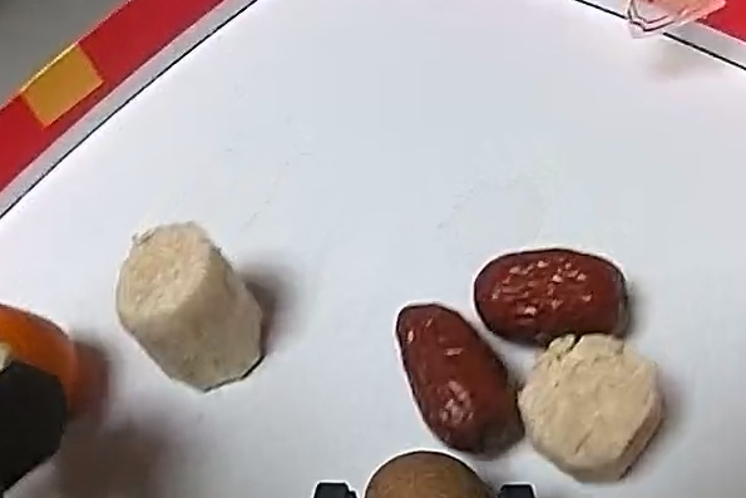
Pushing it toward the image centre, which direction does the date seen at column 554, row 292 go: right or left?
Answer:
Left.
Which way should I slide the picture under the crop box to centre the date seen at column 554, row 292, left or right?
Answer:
Left.
